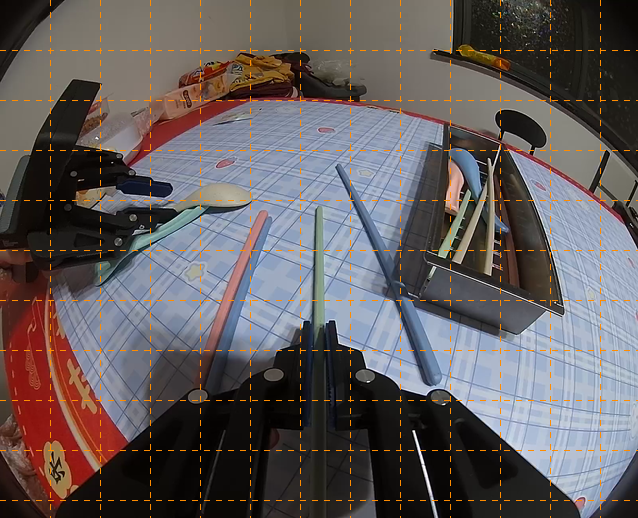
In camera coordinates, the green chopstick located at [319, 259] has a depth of 16.8 cm.
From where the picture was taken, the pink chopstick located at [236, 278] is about 15.6 cm away.
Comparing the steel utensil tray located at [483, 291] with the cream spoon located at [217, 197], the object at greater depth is the cream spoon.
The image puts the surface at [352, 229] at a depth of 18.8 cm.
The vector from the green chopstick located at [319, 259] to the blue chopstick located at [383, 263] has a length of 4.3 cm.
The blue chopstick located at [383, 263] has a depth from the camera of 16.2 cm.
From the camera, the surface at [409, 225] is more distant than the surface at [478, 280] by 8.7 cm.
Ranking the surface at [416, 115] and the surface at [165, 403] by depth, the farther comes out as the surface at [416, 115].
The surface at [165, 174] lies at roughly 28.3 cm from the camera.
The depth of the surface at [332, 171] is 25.0 cm.
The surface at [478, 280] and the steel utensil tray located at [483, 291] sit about 1.4 cm from each other.
